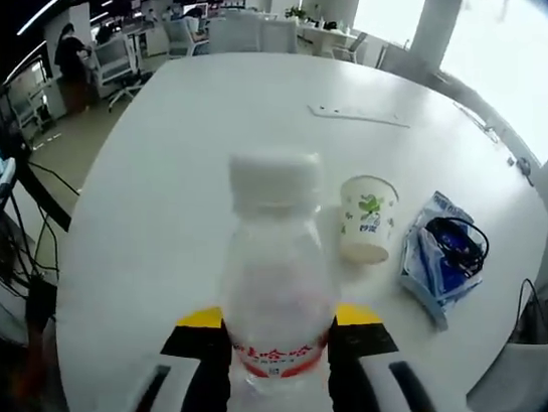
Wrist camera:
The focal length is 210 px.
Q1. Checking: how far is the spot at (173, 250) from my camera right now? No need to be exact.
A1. around 22 centimetres

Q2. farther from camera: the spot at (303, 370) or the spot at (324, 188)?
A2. the spot at (324, 188)

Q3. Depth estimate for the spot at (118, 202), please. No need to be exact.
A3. around 25 centimetres

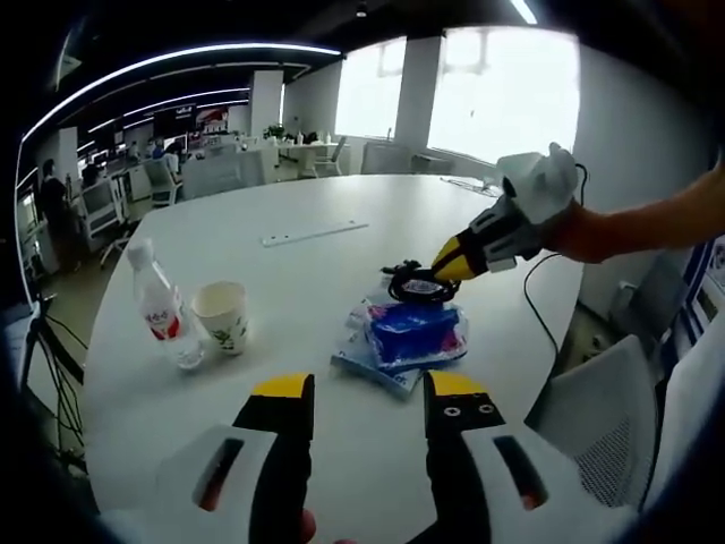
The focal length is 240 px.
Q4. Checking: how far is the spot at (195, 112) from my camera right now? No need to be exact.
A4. around 200 centimetres

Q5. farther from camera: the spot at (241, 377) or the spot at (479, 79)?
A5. the spot at (479, 79)

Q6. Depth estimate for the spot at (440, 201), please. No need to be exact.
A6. around 101 centimetres

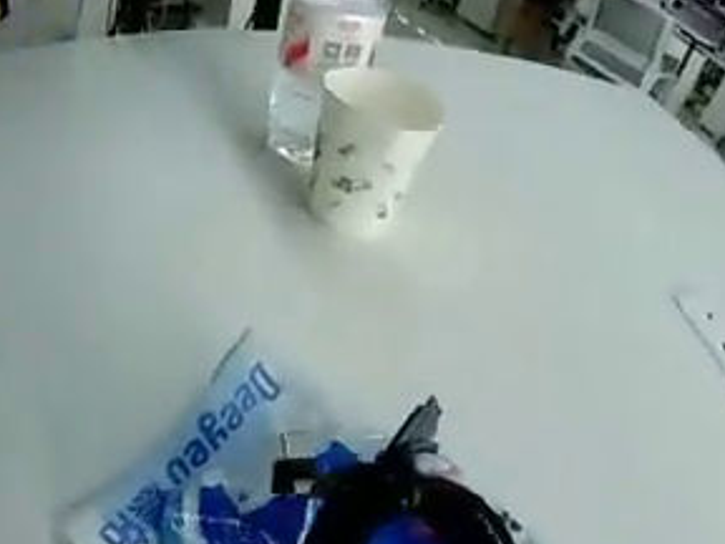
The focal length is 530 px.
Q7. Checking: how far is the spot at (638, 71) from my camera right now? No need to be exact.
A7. around 244 centimetres

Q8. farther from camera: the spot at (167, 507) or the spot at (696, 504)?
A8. the spot at (696, 504)

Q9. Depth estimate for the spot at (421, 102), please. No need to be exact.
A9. around 30 centimetres

